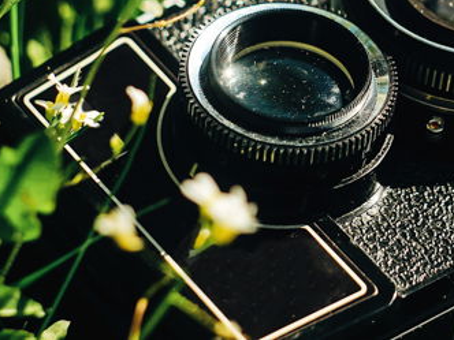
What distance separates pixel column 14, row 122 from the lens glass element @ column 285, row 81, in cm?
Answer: About 4.9 centimetres.
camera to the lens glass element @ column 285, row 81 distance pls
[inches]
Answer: Estimated at 14.1 inches.
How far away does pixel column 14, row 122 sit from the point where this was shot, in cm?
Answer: About 36.0 centimetres from the camera.
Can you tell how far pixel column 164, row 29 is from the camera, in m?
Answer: About 0.379 metres.
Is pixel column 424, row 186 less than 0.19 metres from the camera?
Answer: No.
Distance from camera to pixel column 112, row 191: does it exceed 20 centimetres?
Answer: Yes.
